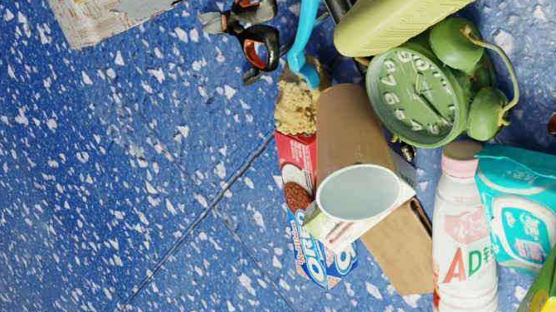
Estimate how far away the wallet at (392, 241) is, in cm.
84.0
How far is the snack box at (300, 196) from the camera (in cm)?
86.9
